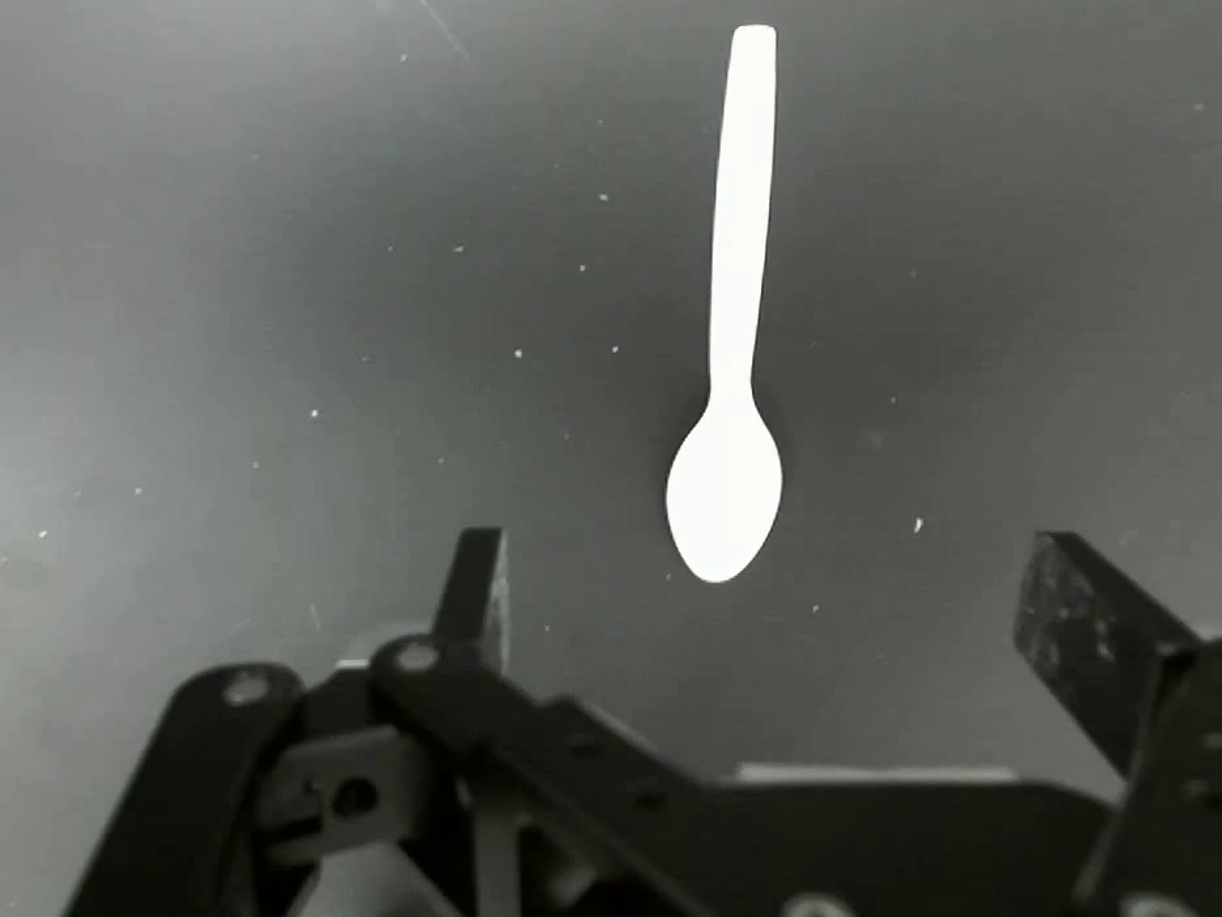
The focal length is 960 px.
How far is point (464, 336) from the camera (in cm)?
25.2
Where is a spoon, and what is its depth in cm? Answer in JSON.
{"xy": [742, 226], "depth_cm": 24.8}
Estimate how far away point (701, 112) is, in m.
0.238
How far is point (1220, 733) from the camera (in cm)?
9.4
